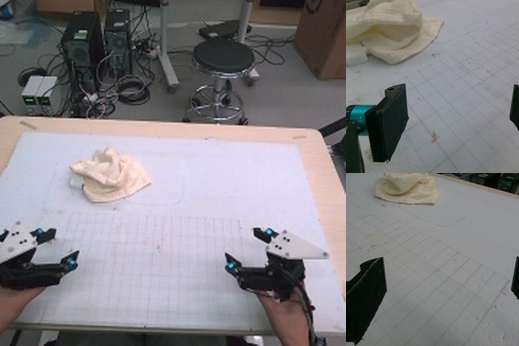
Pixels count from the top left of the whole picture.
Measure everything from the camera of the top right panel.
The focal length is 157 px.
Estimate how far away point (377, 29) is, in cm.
23.7
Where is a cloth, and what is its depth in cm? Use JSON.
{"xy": [386, 30], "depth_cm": 23.7}
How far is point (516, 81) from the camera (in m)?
0.21
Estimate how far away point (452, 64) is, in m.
0.24
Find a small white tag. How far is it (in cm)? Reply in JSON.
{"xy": [353, 55], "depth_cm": 23.0}
